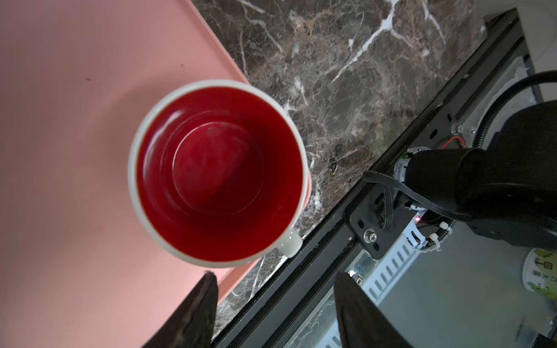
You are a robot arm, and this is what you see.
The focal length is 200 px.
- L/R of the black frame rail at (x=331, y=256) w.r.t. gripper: right
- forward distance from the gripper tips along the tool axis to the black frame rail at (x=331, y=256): 93 millimetres
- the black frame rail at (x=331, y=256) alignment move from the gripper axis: right: 63 millimetres / down: 85 millimetres
